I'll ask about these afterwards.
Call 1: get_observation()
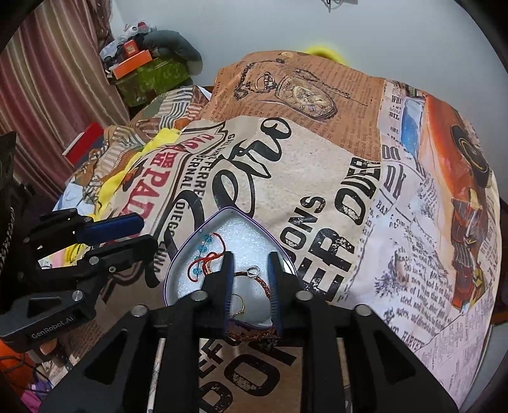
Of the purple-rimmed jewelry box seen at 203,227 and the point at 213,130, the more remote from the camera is the point at 213,130.
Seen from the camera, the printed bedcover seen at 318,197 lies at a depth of 0.169 metres.
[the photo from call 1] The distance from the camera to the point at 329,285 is 0.150 metres.
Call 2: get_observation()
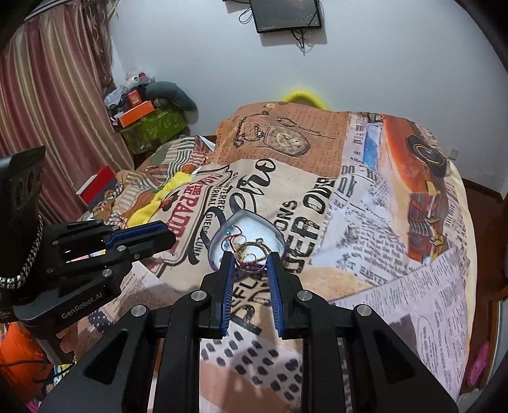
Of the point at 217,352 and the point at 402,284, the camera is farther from the point at 402,284.
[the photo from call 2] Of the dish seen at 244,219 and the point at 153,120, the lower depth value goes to the dish seen at 244,219.
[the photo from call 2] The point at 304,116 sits 0.580 metres from the camera.
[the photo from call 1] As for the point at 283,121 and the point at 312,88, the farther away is the point at 312,88.
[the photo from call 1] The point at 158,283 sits 0.164 metres from the camera.
